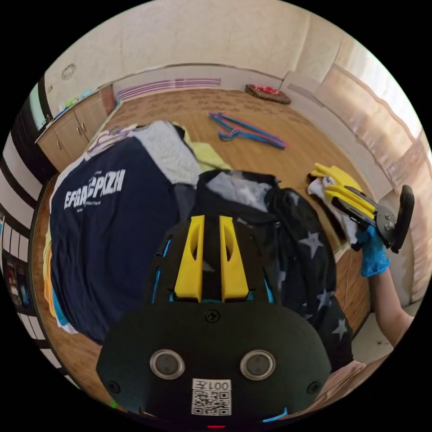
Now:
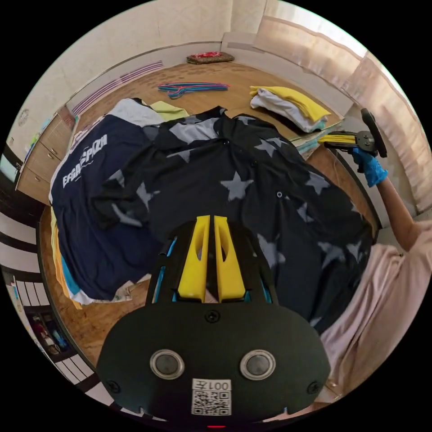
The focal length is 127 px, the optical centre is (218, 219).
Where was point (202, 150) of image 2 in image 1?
hidden
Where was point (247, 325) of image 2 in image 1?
on the gripper
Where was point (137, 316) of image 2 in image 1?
on the gripper
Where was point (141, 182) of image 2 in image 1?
hidden
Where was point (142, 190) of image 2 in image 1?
hidden
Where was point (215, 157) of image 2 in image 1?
hidden
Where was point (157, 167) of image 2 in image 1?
hidden
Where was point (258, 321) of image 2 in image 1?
on the gripper
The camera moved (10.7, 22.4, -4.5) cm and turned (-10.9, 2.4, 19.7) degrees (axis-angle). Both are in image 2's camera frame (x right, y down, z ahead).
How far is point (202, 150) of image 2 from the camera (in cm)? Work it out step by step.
Same point in image 1: hidden, so can't triangulate
Estimated depth ≈ 29.7 cm
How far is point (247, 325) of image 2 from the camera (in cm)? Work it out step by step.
Same point in image 1: it moves with the camera, so can't triangulate
Estimated depth ≈ 4.2 cm
